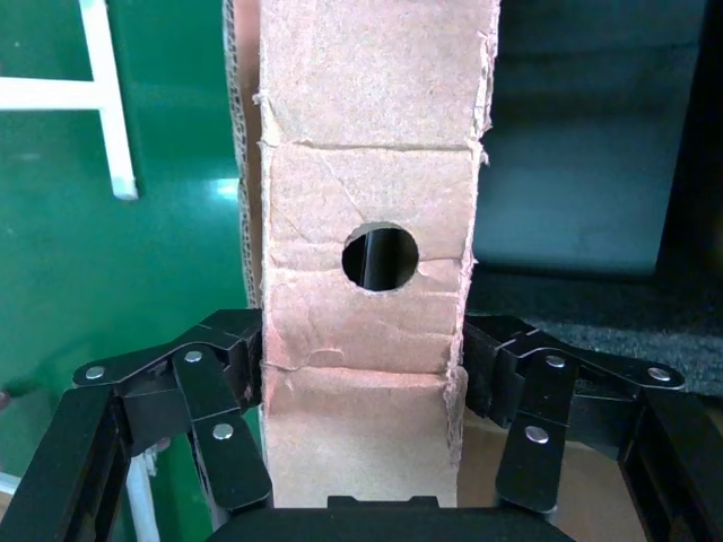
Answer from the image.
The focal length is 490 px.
Query: does the small cardboard box @ (367, 215) exceed 0.07 m in distance from the camera
(Y/N)
Result: Y
Query: Pixel (559, 303) further away than pixel (379, 175)? (Y/N)
Result: Y
Query: Tell me how far into the scene pixel (302, 250) sits, measured from the camera.
Result: The depth is 0.123 m.
Query: Give me the depth of pixel (437, 414).
Result: It's roughly 0.131 m from the lens.
Query: How far does the small cardboard box @ (367, 215) sit from pixel (302, 250)?
Result: Around 0.019 m, point to point.
Query: What's the z-distance of pixel (670, 140) from the camera?
Result: Estimated at 0.361 m.
